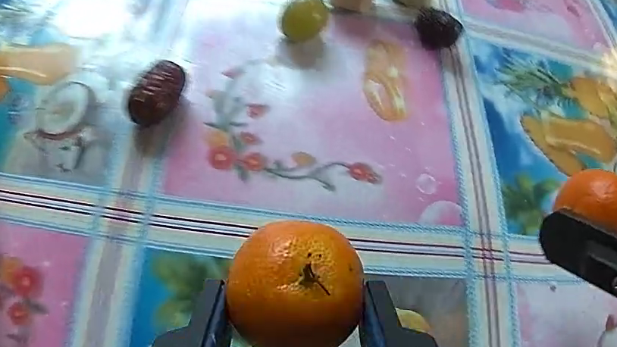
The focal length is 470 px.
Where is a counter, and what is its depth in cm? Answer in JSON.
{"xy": [316, 115], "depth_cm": 20.9}
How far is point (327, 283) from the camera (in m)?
0.104
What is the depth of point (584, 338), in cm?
16.8
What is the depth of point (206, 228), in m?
0.175
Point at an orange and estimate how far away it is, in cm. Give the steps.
Pixel: (295, 291)
Endpoints: (225, 290), (362, 290)
Span in pixels = 362 − 225 = 137 px
Actual span ≈ 3.2 cm
Depth = focal length × actual span / span in pixels = 470 × 3.2 / 137 = 11.0 cm
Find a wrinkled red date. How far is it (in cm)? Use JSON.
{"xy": [157, 92], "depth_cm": 18.5}
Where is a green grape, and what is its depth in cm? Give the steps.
Pixel: (305, 17)
Endpoints: (283, 7), (323, 30)
Span in pixels = √((323 − 283)² + (30 − 7)²) = 46 px
Actual span ≈ 2.3 cm
Depth = focal length × actual span / span in pixels = 470 × 2.3 / 46 = 23.5 cm
